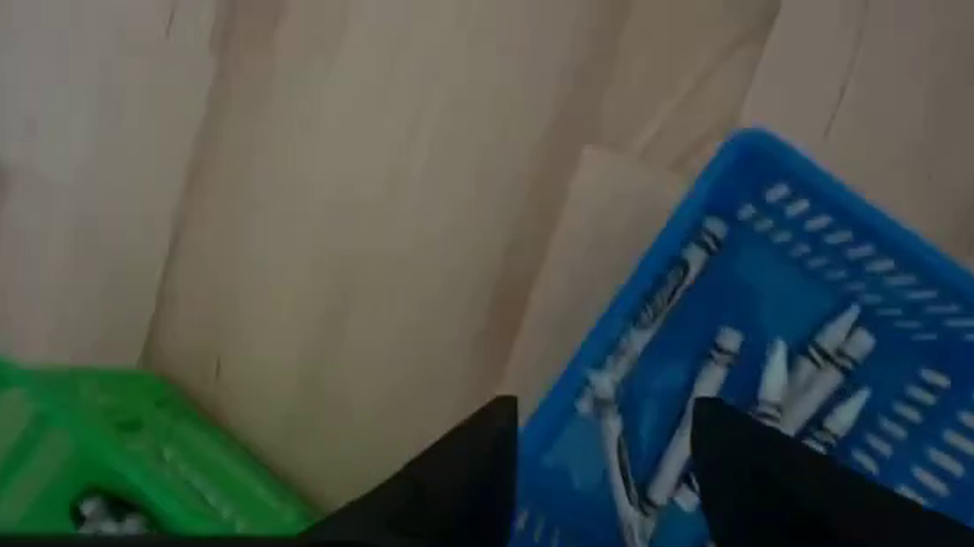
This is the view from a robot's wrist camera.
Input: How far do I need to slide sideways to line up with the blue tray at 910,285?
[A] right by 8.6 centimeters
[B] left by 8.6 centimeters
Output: [A] right by 8.6 centimeters
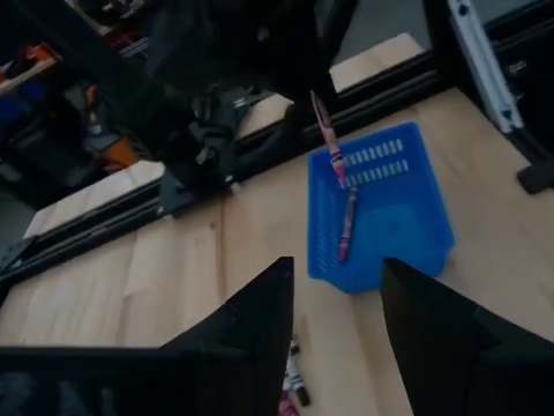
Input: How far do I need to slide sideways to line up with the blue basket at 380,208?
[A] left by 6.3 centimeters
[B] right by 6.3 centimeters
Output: [B] right by 6.3 centimeters
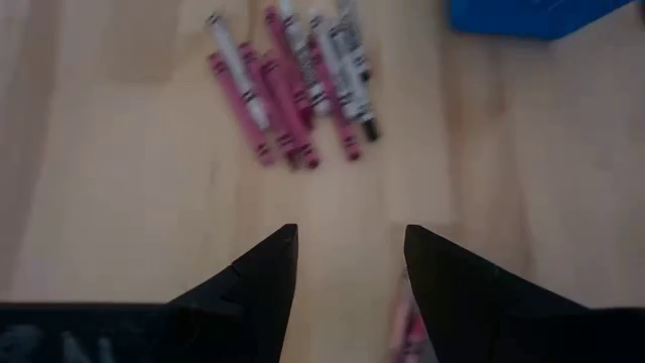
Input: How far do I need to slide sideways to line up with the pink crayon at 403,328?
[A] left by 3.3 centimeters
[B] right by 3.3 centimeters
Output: [B] right by 3.3 centimeters
